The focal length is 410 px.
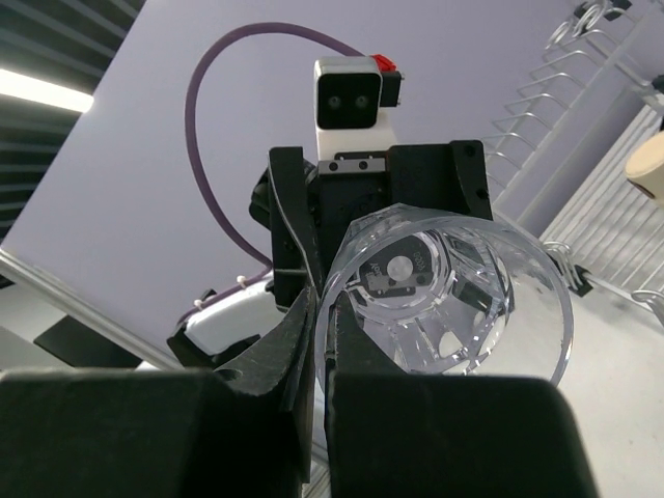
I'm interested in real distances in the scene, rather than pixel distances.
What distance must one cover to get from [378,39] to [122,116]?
0.510m

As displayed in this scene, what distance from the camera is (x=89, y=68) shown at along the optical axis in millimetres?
2381

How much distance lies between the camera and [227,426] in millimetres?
41

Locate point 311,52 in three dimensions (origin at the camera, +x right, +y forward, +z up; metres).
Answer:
(-0.052, 0.757, 0.363)

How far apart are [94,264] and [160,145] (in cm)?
28.3

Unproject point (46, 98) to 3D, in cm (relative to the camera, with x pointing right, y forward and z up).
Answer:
(-157.2, 215.8, 79.7)

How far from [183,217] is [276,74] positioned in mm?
333

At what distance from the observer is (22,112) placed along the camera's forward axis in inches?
85.91

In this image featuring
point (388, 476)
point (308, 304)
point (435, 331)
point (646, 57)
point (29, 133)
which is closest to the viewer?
point (388, 476)

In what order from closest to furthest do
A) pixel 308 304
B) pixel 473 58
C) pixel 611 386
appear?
pixel 308 304
pixel 611 386
pixel 473 58

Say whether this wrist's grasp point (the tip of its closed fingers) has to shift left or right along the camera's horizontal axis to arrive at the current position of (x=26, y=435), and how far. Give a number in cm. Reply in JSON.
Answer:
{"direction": "left", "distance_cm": 1.9}

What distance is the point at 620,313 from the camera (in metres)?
0.512

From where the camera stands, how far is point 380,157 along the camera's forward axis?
278 mm

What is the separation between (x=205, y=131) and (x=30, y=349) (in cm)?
301.2

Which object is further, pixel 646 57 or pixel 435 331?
pixel 646 57

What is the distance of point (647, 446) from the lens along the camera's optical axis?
1.287 ft

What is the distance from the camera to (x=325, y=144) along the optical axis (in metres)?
0.278

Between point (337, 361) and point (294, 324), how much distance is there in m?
0.027

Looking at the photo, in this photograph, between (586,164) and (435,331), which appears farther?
(586,164)

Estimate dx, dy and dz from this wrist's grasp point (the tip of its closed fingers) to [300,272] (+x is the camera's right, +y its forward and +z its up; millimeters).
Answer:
(-18, 94, 3)

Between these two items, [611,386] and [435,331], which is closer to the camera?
[435,331]

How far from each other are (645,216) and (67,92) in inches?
106.78

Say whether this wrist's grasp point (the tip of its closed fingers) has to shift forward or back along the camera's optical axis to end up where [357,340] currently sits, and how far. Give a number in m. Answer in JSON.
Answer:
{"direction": "back", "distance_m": 0.056}

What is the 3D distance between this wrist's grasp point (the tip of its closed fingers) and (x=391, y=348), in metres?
0.066

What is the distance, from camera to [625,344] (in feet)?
1.579

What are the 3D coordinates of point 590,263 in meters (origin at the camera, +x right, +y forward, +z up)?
(0.383, 0.617, -0.025)

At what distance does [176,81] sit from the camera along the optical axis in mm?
769
